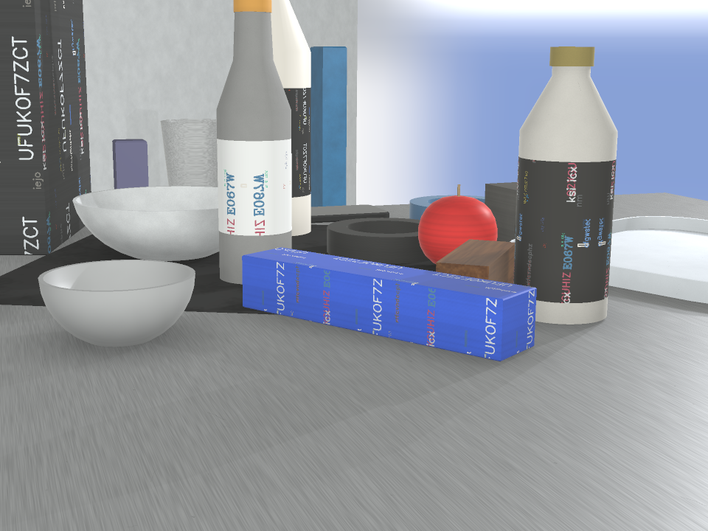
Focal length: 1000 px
Query: is pixel (267, 150) nearer to camera compared to pixel (65, 219)
Result: Yes
Query: is the camera less than 1000 mm away from the bowl @ (154, 226)
Result: Yes
Query: What's the range from the camera to the bottle @ (253, 146)?
Result: 781 mm
Query: Has pixel (220, 38) got more than 3000 mm of space between it and the camera?
Result: Yes
Query: Say the depth of pixel (353, 38).
Result: 5898 mm
Query: How far does the camera sit from pixel (501, 375)?
Result: 581 mm
Query: How much distance separates the camera from pixel (429, 265)?
Result: 886 mm
